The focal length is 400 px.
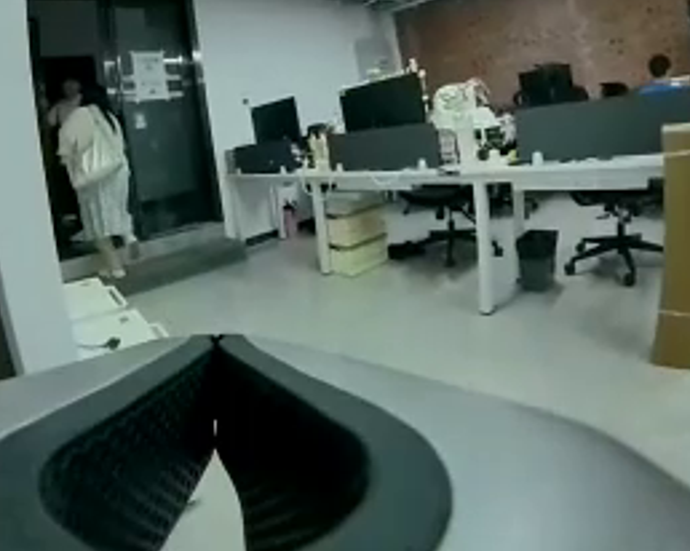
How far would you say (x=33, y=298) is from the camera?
51.9 cm

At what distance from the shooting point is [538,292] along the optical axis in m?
2.38

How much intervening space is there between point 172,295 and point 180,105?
5.702 ft

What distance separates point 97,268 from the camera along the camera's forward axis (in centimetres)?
282.1

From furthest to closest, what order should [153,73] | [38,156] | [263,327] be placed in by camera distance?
[153,73] → [263,327] → [38,156]

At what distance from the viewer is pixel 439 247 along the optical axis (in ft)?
10.89

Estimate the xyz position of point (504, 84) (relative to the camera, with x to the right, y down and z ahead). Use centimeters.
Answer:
(190.3, -201.1, 431.1)

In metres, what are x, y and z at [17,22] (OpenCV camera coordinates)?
(-0.486, -0.360, 0.390)

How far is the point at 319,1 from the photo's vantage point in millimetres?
3943

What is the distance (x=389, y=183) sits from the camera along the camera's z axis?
234.0cm

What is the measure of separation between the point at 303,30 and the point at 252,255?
2510 mm

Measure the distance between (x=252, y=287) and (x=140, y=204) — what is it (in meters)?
1.29

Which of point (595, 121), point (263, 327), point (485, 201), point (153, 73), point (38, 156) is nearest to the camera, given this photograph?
point (38, 156)

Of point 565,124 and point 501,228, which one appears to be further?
point 501,228

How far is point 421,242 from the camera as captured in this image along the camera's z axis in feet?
10.88

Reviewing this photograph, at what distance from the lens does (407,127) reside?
7.042ft

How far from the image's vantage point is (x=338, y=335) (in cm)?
222.8

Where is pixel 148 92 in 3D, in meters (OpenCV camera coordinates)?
(-1.671, -1.545, 2.956)

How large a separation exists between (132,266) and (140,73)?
5.573 ft

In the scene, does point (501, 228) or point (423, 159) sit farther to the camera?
point (501, 228)

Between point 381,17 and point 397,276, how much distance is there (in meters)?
3.74

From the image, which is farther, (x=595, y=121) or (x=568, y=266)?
(x=568, y=266)

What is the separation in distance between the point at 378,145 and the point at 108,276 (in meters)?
2.17
